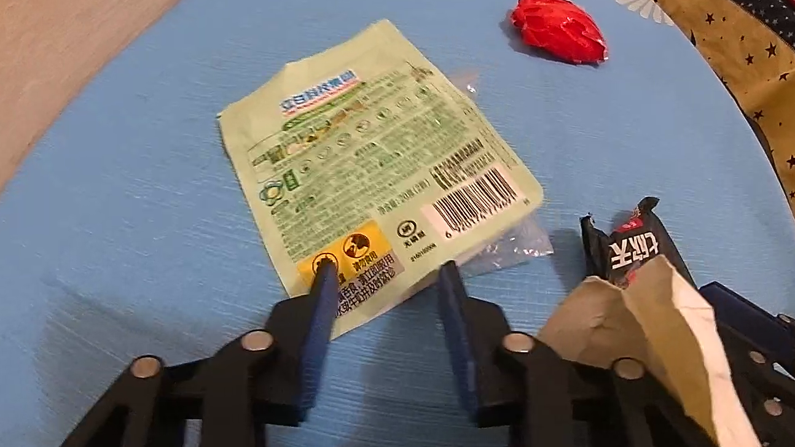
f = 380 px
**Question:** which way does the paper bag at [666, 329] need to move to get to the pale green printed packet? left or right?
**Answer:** Left

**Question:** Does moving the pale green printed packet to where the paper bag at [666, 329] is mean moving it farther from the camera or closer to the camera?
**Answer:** Closer

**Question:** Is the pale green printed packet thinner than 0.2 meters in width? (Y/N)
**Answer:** Y

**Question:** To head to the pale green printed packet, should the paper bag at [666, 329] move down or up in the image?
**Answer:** Up

